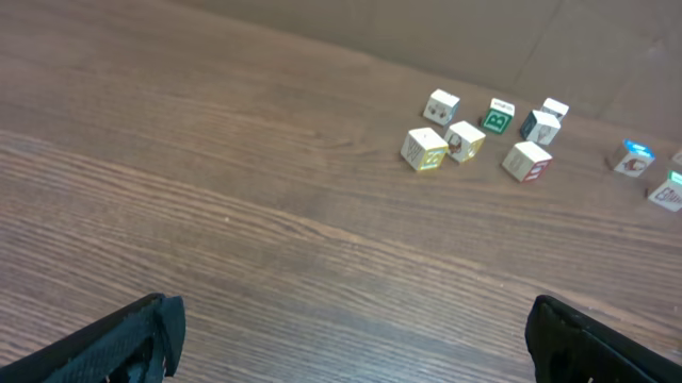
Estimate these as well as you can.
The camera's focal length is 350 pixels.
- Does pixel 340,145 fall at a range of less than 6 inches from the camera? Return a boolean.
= false
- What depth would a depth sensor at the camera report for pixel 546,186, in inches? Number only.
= 15
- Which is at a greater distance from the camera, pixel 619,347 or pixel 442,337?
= pixel 442,337
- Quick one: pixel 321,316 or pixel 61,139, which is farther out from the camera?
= pixel 61,139
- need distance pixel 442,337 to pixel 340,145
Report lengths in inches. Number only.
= 8
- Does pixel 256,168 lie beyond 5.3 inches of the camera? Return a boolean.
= true
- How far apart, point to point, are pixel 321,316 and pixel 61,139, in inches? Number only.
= 10
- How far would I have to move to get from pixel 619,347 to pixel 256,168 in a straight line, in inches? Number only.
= 11
